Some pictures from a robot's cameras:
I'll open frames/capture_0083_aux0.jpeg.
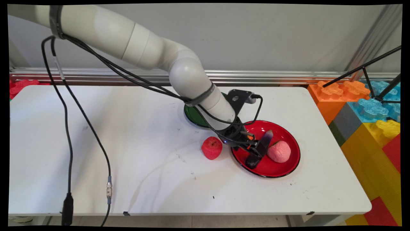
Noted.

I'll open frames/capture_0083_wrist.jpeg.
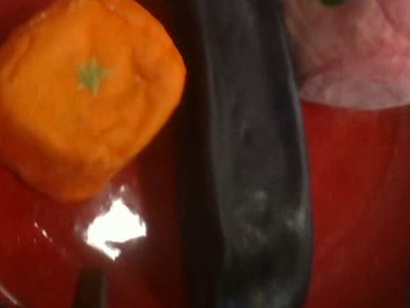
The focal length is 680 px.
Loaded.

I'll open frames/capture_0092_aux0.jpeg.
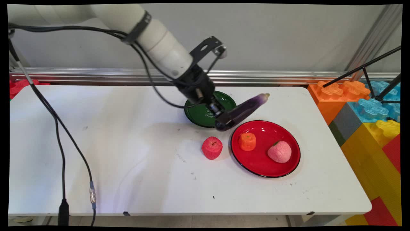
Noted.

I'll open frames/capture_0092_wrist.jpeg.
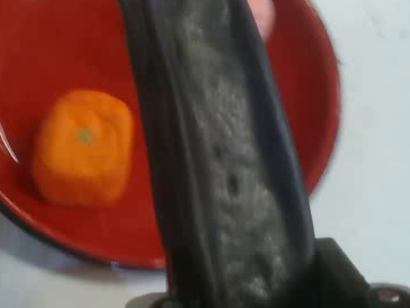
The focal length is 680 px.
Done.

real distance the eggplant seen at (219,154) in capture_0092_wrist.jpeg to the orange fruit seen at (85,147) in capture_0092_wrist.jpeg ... 0.201 m
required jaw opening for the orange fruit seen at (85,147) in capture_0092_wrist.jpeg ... 0.053 m
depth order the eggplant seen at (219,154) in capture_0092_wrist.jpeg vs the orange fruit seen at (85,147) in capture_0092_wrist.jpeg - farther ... The orange fruit
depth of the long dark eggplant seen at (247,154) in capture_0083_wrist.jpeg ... 0.219 m
